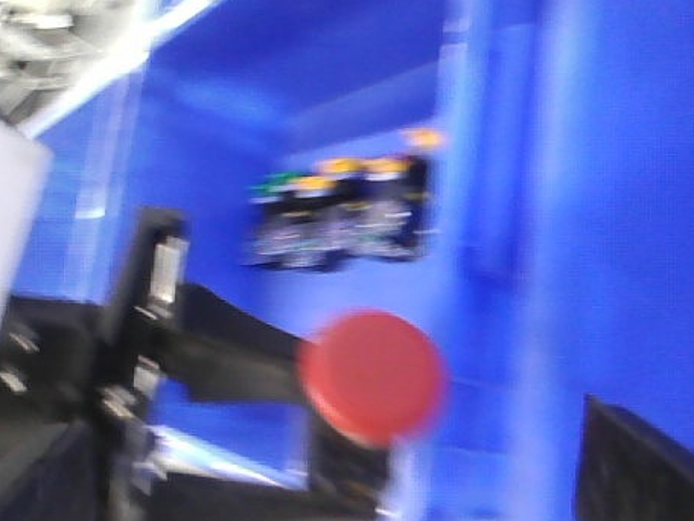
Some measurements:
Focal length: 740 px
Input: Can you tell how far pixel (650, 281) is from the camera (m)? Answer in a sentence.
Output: It's about 0.264m away.
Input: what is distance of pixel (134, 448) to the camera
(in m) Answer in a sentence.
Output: The camera is 0.208m from pixel (134, 448).
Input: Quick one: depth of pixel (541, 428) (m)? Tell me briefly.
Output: About 0.227m.
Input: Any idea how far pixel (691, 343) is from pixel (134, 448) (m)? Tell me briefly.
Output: About 0.196m, straight-line.
